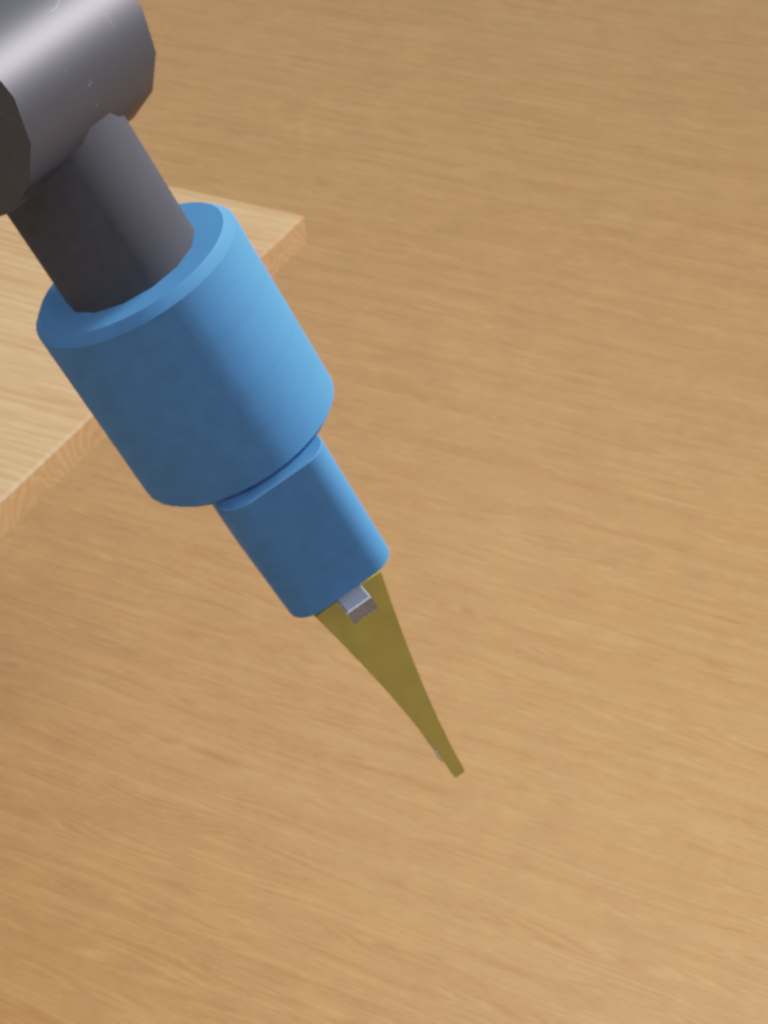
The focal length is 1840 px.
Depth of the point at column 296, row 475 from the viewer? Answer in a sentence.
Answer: The distance between the lens and the point at column 296, row 475 is 0.59 meters.
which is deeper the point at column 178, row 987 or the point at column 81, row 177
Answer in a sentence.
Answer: Comparing the point at column 81, row 177 and the point at column 178, row 987, the more distant object is the point at column 178, row 987.
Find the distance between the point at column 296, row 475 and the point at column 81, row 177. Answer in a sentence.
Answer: From the point at column 296, row 475 to the point at column 81, row 177 it is 0.12 meters.
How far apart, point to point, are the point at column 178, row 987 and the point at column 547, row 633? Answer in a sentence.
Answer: A string stretched from the point at column 178, row 987 to the point at column 547, row 633 would measure 0.64 meters.
